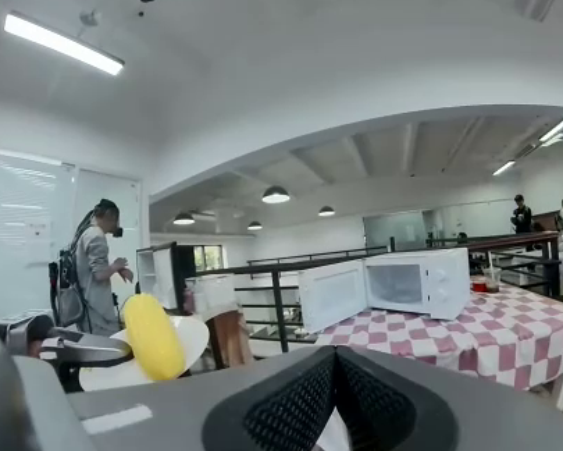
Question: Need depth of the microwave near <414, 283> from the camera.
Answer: around 0.711 m

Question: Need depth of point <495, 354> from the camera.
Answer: around 0.323 m

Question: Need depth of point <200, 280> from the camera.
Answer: around 1.496 m

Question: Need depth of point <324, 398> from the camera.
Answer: around 0.084 m

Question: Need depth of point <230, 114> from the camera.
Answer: around 2.416 m

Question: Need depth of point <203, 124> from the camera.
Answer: around 2.644 m

